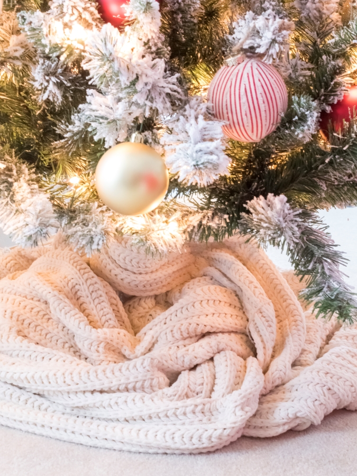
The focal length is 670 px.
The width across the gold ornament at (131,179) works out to 70 mm.
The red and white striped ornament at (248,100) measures 80 mm across.
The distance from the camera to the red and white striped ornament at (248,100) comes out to 660 mm.
